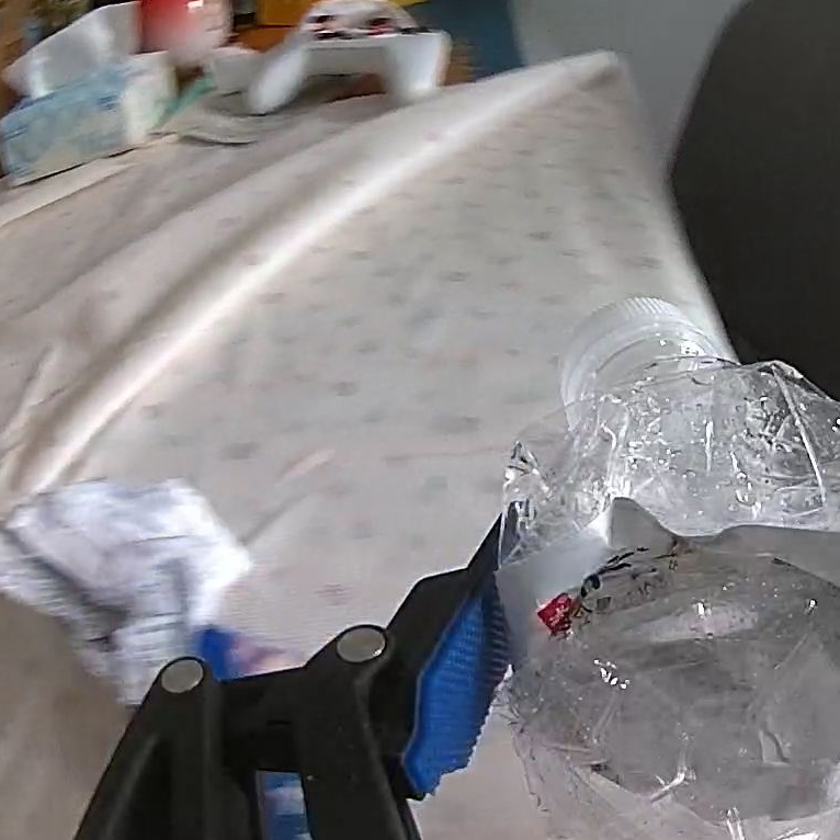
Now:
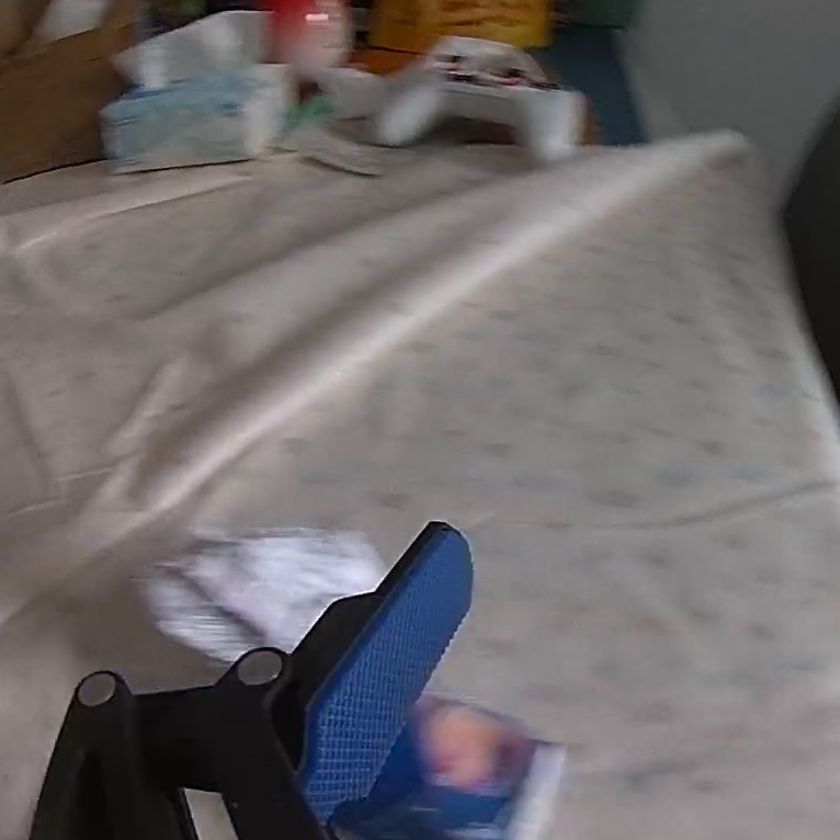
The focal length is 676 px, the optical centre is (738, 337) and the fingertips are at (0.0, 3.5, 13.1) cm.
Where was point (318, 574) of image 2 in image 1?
[128, 518]
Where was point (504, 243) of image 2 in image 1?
[361, 184]
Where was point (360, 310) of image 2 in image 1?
[218, 269]
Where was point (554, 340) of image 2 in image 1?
[406, 272]
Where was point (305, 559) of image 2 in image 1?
[116, 504]
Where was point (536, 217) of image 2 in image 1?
[395, 154]
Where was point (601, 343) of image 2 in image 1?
[455, 270]
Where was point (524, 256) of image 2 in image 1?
[380, 193]
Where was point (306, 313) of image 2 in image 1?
[168, 279]
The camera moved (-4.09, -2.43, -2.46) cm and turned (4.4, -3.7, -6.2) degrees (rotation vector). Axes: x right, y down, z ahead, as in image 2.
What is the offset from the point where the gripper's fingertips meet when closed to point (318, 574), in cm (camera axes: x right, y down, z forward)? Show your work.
Match in image 1: (128, 518)
Lens distortion: too large to triangulate
Depth: about 14.3 cm
Right of the camera: about -11.0 cm
Down from the camera: about 6.2 cm
Offset = (right, down, depth) - fingertips = (-11.0, 6.2, 14.3) - (0.0, 3.5, 13.1) = (-11.0, 2.7, 1.2) cm
Is that point where the fingertips would close? no
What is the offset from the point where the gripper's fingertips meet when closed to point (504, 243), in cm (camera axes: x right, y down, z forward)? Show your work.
Match in image 1: (361, 184)
Lens distortion: too large to triangulate
Depth: about 33.7 cm
Right of the camera: about -12.3 cm
Down from the camera: about -4.9 cm
Offset = (right, down, depth) - fingertips = (-12.3, -4.9, 33.7) - (0.0, 3.5, 13.1) = (-12.3, -8.4, 20.6) cm
Is that point where the fingertips would close? no
